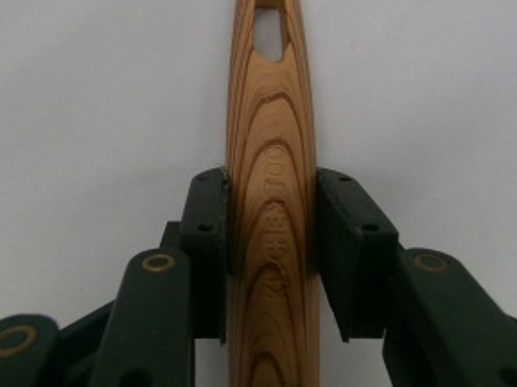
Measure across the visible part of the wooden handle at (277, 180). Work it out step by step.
Real size ≈ 1.9 cm
Opposite edges: (230, 181), (315, 180)
Apparent size = sqrt((315 - 230)^2 + (181 - 180)^2) = 85 px
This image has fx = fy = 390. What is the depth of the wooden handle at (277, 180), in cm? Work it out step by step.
Distance = focal length * real size / apparent size = 390 * 1.9 / 85 = 8.7 cm
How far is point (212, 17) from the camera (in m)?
0.112
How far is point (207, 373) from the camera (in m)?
0.091
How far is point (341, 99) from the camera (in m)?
0.109
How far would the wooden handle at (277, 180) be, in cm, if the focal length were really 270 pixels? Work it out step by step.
Distance = focal length * real size / apparent size = 270 * 1.9 / 85 = 6.0 cm
